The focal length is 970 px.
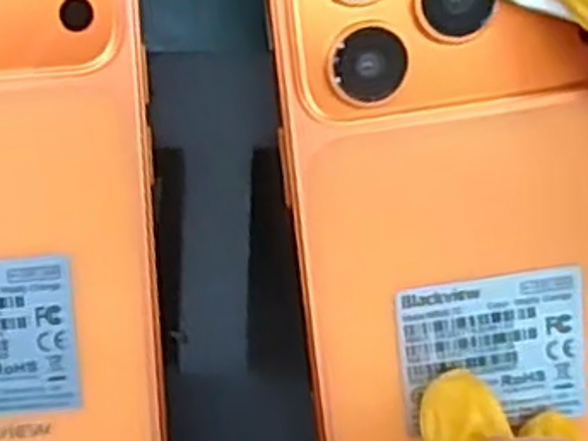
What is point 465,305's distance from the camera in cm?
22.0

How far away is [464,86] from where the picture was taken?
20.5 cm

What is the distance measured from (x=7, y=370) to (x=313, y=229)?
0.237 feet

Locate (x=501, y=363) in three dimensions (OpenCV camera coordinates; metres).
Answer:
(0.044, 0.031, 0.224)

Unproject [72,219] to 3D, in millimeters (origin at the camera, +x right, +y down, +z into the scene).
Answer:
(-46, 0, 199)

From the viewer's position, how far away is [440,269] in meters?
0.217

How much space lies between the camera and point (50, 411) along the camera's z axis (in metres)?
0.208

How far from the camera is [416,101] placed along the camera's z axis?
0.669ft

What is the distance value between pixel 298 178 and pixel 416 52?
34mm

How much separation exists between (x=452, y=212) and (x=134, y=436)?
0.276 ft

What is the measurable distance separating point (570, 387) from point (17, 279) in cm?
12.3

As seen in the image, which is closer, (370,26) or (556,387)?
(370,26)

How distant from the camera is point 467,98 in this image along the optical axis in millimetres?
206

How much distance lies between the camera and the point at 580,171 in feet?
0.707

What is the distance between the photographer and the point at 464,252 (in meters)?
0.217

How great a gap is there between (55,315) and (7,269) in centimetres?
1.4

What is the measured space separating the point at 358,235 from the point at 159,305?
4.5cm

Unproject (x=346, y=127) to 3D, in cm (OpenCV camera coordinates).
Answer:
(1.0, -1.9, 20.3)

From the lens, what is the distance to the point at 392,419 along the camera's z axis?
0.223 meters

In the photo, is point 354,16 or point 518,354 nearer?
point 354,16
